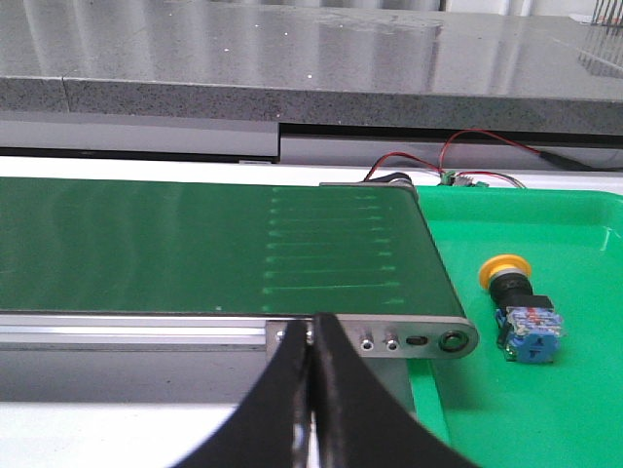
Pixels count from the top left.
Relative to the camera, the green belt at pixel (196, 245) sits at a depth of 311 mm.
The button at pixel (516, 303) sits 332 mm from the camera.
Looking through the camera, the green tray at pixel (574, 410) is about 292 mm away.
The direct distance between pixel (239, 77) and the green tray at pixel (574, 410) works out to 437 mm.
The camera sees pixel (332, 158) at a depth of 574 mm.
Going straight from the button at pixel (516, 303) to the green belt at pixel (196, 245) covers 221 mm.
